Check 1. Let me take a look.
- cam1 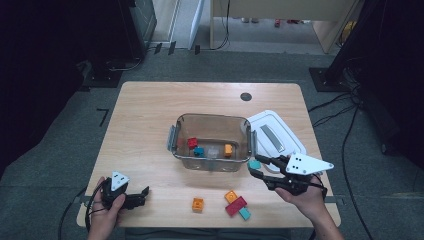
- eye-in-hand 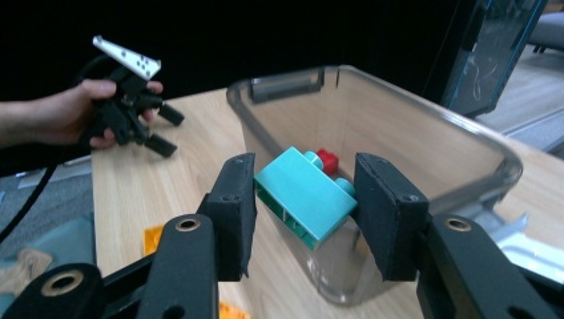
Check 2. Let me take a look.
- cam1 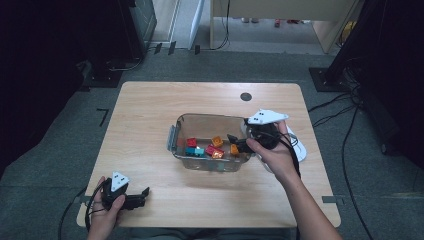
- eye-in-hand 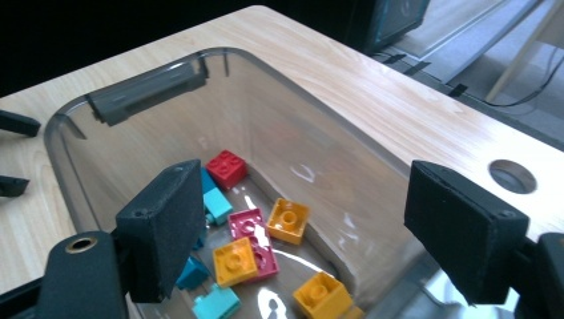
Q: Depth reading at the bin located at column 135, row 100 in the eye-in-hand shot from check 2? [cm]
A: ~23 cm
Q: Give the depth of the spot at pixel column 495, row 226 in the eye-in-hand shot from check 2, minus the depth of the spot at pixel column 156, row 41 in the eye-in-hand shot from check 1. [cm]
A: -96 cm
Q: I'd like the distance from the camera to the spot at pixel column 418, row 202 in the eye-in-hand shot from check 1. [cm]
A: ~7 cm
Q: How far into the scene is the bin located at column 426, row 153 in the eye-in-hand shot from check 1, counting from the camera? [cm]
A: ~28 cm
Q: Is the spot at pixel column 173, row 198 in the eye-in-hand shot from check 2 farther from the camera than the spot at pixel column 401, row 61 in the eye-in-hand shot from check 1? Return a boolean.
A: false
